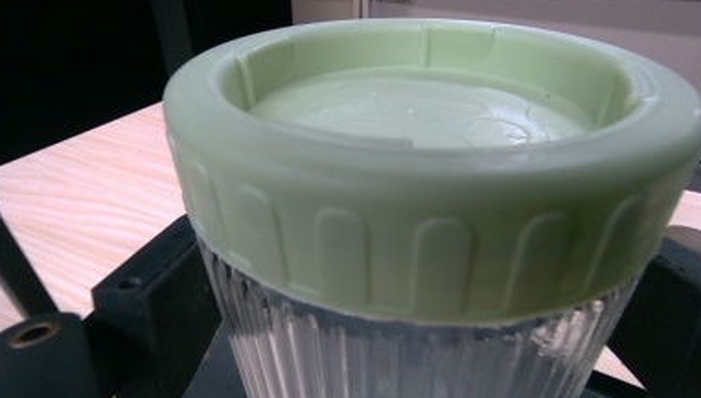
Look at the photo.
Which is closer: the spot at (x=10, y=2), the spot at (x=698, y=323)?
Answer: the spot at (x=698, y=323)
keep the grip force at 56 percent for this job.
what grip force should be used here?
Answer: 56 percent
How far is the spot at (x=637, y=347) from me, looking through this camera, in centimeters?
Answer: approximately 7.6 centimetres
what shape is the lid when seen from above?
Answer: the lid is round, with a raised rim around a sunken middle.
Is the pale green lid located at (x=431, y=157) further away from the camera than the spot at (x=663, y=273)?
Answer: no
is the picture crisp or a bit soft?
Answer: it's a bit soft and grainy, though the main object is still easy to make out.
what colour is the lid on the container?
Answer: pale green
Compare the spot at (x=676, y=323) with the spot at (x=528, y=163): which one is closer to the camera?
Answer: the spot at (x=528, y=163)
